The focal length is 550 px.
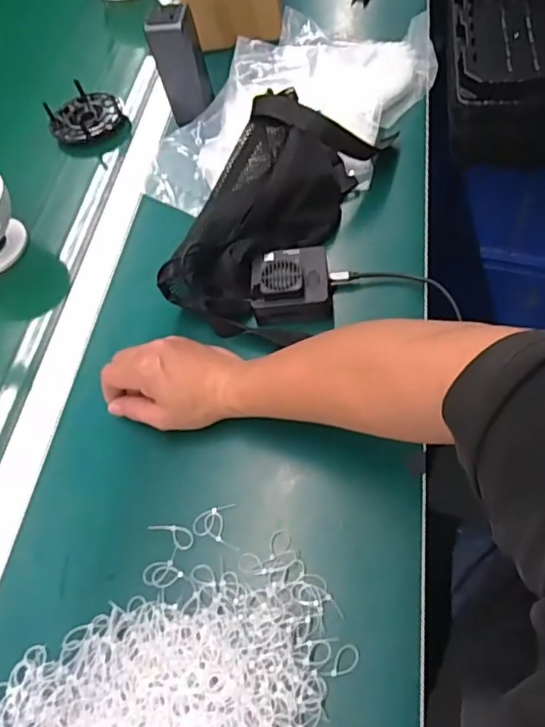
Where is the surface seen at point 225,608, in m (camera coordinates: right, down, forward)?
(-0.035, 0.187, 0.421)

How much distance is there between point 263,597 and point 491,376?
0.258 m

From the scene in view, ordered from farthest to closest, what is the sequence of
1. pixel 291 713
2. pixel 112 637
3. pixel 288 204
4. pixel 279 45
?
pixel 279 45 → pixel 288 204 → pixel 112 637 → pixel 291 713

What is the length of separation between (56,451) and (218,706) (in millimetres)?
270

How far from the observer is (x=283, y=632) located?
403 mm

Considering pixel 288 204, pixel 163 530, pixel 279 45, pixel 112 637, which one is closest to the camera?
pixel 112 637

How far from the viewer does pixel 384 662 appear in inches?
15.37

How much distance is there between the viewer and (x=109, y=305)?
0.600 m

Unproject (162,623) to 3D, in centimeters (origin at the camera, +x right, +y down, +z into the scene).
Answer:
(-8.2, 19.5, 41.9)

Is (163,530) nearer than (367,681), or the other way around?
(367,681)

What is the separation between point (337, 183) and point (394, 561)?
0.410 metres

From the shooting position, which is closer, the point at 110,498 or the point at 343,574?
the point at 343,574

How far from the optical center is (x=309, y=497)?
18.01 inches

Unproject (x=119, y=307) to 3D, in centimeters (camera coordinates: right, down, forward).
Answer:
(-15.9, -5.8, 59.9)

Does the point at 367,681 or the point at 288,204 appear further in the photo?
the point at 288,204

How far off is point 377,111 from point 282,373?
41.8 centimetres

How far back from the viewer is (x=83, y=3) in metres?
1.022

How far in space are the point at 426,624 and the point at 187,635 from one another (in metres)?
0.177

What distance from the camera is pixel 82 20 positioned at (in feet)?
3.336

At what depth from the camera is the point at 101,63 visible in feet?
3.302

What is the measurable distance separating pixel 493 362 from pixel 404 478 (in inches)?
7.92

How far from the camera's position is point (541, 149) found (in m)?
0.866

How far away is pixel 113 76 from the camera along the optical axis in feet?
3.292
